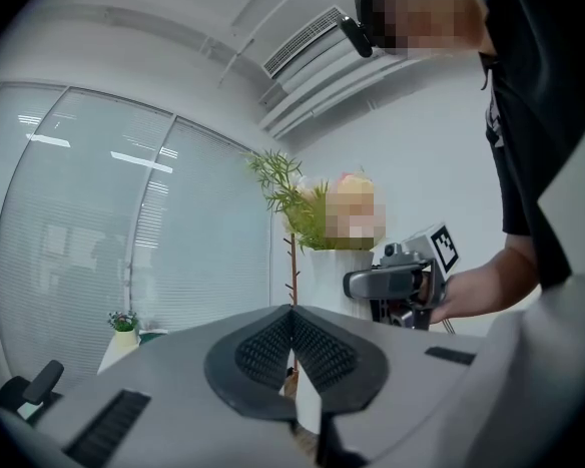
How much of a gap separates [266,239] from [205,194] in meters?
0.671

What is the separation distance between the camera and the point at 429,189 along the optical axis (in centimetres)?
86.3

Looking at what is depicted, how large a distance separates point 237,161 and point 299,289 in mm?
1349

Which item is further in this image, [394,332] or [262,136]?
[262,136]

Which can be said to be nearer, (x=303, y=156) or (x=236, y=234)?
(x=236, y=234)

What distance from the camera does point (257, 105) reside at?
157.0 cm

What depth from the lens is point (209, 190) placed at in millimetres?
1098

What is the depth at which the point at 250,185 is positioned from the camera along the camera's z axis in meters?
1.393

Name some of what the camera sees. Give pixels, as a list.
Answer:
- vase (323, 271)

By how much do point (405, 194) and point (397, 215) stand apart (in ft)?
0.584

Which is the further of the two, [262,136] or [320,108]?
[262,136]

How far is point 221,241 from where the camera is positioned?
1.118 m

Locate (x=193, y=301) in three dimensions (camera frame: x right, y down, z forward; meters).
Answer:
(-0.686, 0.472, 0.895)

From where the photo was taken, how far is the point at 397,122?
1.030 m

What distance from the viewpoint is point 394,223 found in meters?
1.015

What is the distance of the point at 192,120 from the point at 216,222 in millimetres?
944

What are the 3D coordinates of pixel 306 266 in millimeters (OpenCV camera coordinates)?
(125, 297, 1373)

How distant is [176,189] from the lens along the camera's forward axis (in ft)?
2.994
